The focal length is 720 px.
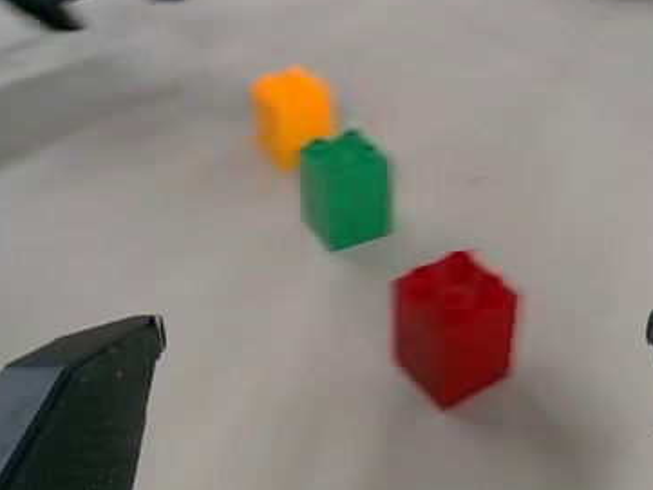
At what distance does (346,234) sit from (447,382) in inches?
4.09

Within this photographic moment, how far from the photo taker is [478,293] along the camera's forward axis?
0.760 ft

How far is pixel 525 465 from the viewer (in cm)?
21.7

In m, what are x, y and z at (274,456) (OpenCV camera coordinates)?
(-0.017, 0.068, 0.230)

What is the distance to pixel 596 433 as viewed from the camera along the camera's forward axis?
22.3cm

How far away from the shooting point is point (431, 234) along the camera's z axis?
0.33 meters

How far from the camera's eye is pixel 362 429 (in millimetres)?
236

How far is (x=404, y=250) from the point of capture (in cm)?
31.7

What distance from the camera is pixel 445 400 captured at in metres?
0.24

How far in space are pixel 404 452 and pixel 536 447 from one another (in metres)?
0.04

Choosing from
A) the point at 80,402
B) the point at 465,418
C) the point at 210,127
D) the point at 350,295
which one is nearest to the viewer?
the point at 80,402

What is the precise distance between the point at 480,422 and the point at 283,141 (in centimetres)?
19.3

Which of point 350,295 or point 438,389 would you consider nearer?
point 438,389

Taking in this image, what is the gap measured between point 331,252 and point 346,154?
0.04 meters

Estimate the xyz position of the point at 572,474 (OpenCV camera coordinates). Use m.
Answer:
(0.076, 0.071, 0.211)

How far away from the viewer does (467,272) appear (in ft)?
0.79

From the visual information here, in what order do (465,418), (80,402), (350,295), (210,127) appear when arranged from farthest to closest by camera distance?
1. (210,127)
2. (350,295)
3. (465,418)
4. (80,402)

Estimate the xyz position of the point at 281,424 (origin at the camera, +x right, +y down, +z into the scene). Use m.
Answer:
(-0.015, 0.061, 0.241)

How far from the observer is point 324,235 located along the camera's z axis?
0.32 m

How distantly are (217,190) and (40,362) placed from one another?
293 mm

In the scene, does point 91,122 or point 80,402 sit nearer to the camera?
point 80,402

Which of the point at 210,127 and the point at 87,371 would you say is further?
the point at 210,127

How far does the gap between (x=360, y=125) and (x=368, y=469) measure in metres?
0.24
